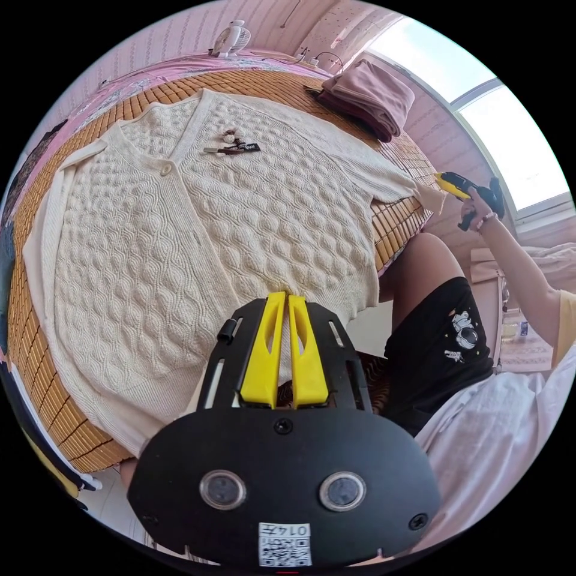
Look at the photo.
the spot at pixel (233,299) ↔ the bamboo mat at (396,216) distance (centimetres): 33.5
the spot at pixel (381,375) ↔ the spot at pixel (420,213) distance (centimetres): 39.6
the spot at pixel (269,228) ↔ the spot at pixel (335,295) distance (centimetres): 10.7
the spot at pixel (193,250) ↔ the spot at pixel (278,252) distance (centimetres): 8.7
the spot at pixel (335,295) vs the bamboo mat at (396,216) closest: spot at pixel (335,295)
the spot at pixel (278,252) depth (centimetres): 17.4
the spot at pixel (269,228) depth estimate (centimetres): 17.5
